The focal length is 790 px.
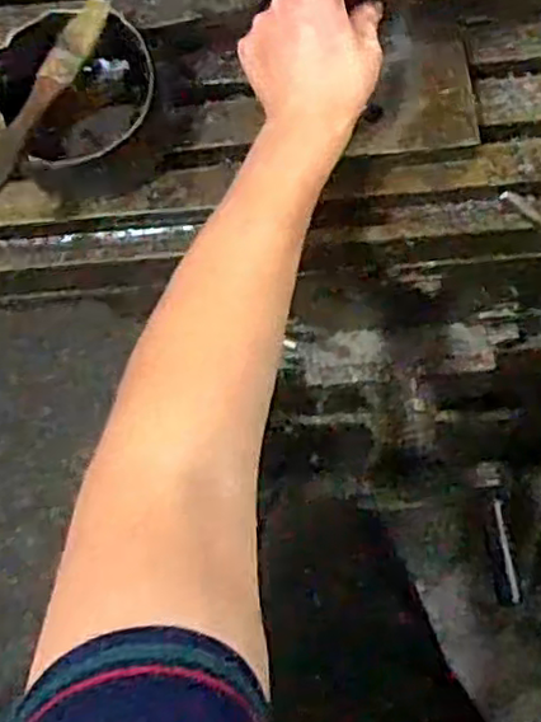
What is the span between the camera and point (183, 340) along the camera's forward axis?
0.343 metres

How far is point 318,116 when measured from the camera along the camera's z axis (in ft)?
1.341

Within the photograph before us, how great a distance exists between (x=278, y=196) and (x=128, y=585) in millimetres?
184

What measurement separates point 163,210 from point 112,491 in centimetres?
24.2

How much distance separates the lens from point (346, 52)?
423mm

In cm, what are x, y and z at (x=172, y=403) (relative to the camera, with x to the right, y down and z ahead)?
(-3.6, 1.3, 32.8)

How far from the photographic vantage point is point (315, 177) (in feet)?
1.317

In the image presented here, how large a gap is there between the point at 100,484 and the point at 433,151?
285 millimetres

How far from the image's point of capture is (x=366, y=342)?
635 mm

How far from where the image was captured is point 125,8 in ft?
1.621

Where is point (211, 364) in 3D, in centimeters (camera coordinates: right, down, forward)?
(-2.2, -0.2, 33.9)

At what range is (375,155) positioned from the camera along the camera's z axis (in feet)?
1.543

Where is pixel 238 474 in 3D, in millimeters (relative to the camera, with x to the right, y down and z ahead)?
(-11, 42, 335)

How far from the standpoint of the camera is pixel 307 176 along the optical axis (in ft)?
1.304

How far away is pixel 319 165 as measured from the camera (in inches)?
15.94
